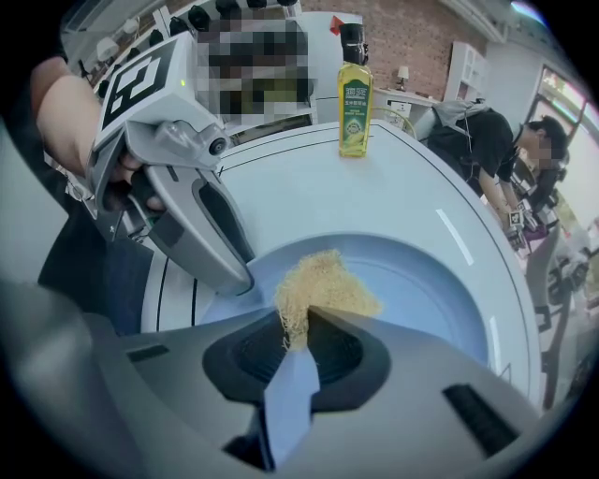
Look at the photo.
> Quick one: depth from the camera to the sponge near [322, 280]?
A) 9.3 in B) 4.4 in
B)
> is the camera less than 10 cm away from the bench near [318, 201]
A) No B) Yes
A)
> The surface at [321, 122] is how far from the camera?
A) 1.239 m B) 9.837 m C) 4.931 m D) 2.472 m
A)
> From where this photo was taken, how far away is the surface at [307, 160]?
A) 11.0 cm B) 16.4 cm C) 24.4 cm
C)
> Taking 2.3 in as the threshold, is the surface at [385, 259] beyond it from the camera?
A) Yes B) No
A)
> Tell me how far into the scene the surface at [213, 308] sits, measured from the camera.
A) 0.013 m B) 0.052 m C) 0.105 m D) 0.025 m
C)
